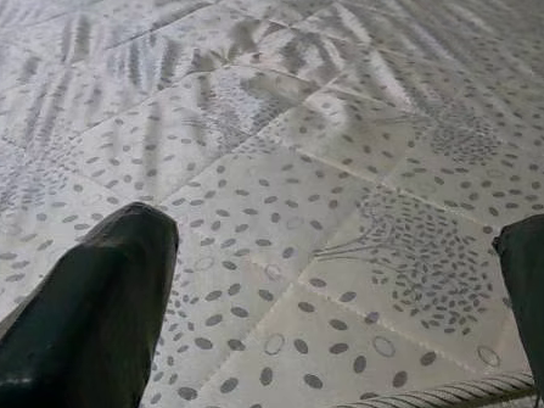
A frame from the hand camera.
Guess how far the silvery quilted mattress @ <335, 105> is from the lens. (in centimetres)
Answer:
Approximately 39.6 centimetres.
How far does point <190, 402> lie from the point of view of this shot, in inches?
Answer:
Approximately 8.2 inches.
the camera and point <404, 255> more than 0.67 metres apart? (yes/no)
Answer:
No.
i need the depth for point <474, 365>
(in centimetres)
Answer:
Approximately 22.2 centimetres.
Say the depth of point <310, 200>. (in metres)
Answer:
Approximately 0.307 metres.
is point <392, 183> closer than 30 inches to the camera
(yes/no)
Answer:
Yes.
